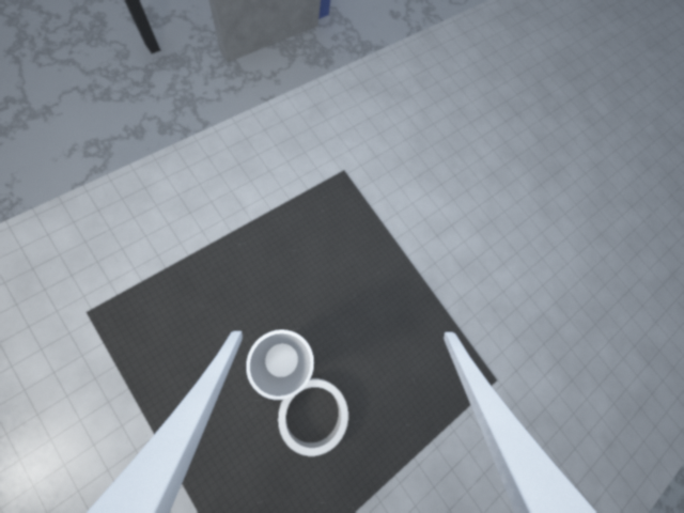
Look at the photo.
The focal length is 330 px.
forward distance from the jaw tips along the gripper's axis to the roll of tape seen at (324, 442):
15.8 cm
sideways move to the roll of tape:
left 2.5 cm
left or right from the fingertips to the cup:
left
